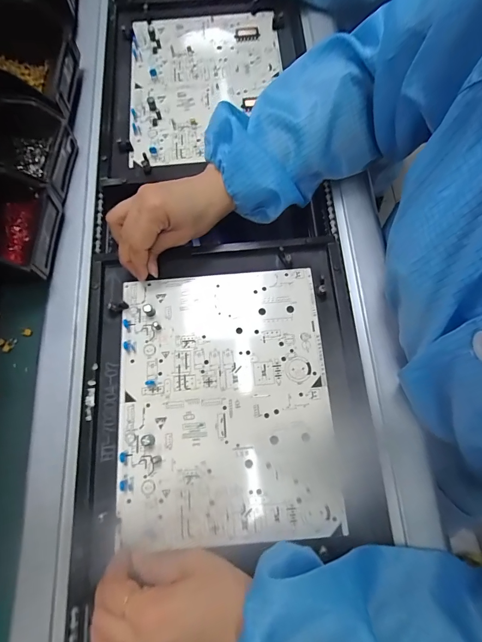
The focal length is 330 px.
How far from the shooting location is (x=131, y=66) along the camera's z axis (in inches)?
19.57

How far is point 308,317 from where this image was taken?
35.4cm

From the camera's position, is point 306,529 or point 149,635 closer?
point 149,635

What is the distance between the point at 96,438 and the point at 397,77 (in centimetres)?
40.3

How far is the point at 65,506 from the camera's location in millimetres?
308

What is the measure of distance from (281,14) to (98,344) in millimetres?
526

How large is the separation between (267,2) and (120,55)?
228 mm

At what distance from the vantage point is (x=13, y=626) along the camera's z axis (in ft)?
0.898

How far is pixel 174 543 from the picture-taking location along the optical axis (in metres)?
0.291

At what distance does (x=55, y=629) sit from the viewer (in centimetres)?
27.1

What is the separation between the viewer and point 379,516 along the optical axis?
0.293 m

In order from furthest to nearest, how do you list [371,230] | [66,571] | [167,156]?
1. [167,156]
2. [371,230]
3. [66,571]

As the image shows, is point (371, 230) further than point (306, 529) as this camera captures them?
Yes

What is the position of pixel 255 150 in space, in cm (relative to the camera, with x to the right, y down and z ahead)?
(1.4, -15.5, 31.2)

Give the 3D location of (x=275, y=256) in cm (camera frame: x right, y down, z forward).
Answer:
(3.9, -7.0, 37.6)

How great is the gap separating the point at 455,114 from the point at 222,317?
0.815ft

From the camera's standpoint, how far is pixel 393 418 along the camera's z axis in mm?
315

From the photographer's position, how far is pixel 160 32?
0.508 metres

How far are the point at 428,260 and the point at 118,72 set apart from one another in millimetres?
510

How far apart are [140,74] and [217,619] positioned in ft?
2.056

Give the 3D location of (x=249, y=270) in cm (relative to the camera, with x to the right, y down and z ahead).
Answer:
(1.0, -5.5, 37.5)

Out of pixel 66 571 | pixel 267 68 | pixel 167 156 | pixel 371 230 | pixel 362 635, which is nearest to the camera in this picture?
pixel 362 635
